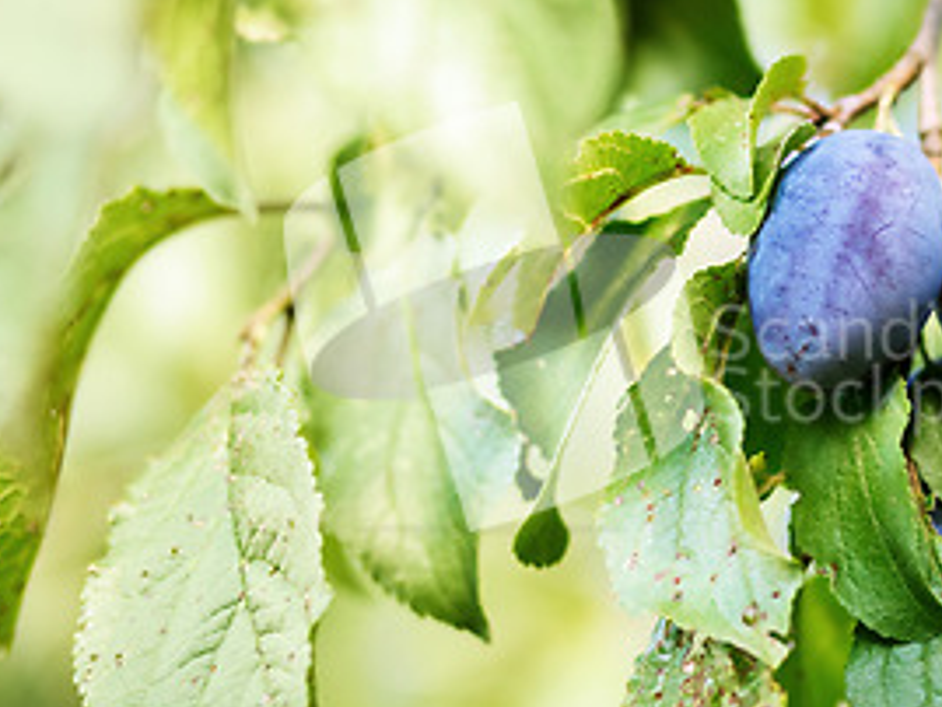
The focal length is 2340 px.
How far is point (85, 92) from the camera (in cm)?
28.5
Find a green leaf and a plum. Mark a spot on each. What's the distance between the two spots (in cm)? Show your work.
Green leaf: at (215, 617), depth ≈ 35.2 cm
Plum: at (849, 260), depth ≈ 34.6 cm
Offset in the image plane ≈ 10.9 cm
Depth offset = 35.2 - 34.6 = 0.6 cm
Straight-line distance = √(offset in the image plane² + depth offset²) = √(10.9² + 0.6²) = 10.9 cm
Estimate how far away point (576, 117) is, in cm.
34.3
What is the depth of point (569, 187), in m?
0.344
